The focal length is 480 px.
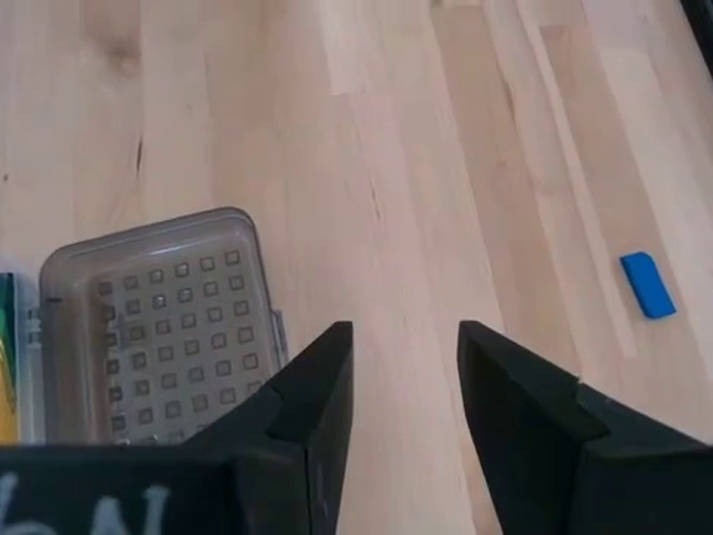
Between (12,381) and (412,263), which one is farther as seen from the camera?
(412,263)

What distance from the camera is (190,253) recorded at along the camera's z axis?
0.32 metres

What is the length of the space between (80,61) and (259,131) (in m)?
0.15

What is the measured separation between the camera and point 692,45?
0.42m

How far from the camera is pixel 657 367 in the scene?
13.23 inches

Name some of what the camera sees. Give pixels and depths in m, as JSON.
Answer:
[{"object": "lid", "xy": [164, 327], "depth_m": 0.306}]

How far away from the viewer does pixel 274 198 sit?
346 mm

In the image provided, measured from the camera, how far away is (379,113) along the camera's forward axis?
0.38m

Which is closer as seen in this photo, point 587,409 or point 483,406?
point 587,409

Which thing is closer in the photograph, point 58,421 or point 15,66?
point 58,421

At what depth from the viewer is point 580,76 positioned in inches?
15.88

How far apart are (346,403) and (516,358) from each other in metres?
0.03

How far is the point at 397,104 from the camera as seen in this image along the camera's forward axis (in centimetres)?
37.9

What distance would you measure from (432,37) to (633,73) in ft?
0.58

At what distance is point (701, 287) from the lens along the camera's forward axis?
14.04 inches

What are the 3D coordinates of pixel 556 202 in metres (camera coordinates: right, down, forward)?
(0.153, -0.049, 0.366)

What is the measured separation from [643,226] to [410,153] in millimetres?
188

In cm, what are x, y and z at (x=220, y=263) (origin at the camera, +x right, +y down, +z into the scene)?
(-9.1, -0.2, 32.3)
